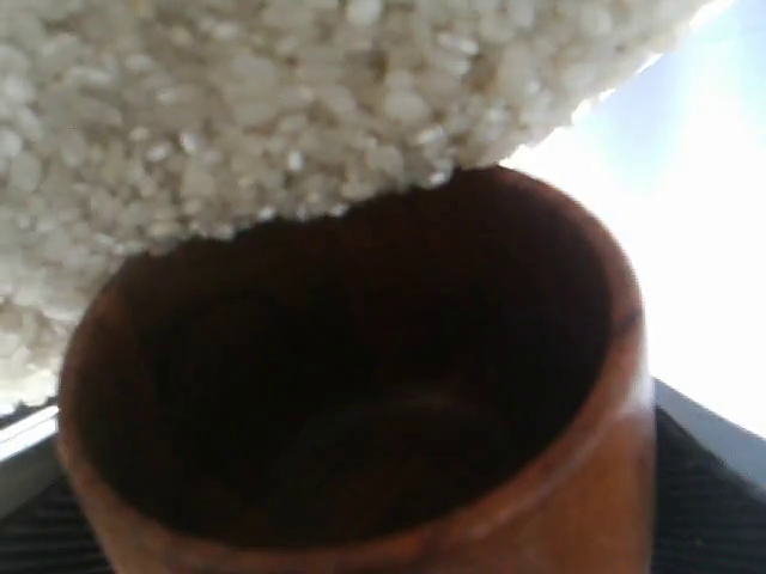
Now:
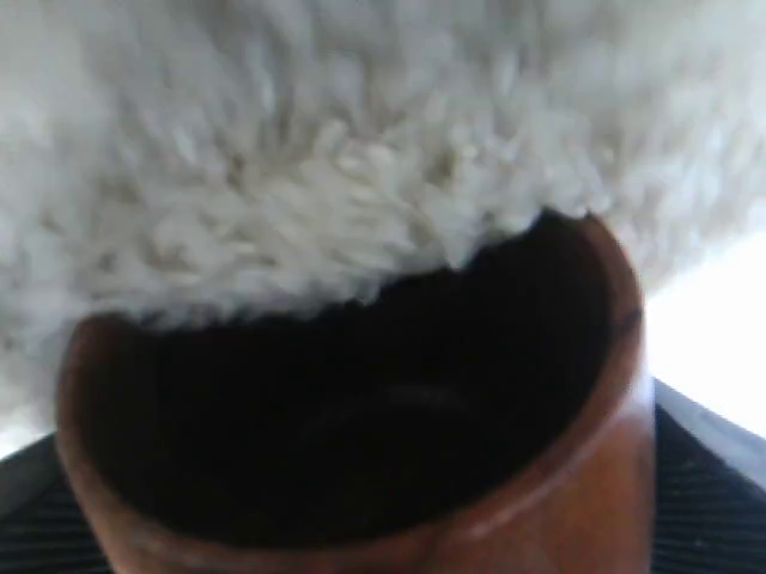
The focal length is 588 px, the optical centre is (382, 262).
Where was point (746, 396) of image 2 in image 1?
[683, 267]
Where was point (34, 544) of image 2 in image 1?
on the gripper
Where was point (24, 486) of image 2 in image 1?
on the gripper
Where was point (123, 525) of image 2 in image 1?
on the gripper
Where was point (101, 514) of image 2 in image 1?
on the gripper
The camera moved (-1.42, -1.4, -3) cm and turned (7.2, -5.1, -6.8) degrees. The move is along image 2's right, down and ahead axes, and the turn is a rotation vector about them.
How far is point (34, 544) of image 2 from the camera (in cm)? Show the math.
In image 1: it moves with the camera, so can't triangulate
Estimated depth: about 6.9 cm
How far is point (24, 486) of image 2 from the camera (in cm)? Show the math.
In image 1: it moves with the camera, so can't triangulate
Estimated depth: about 7.1 cm
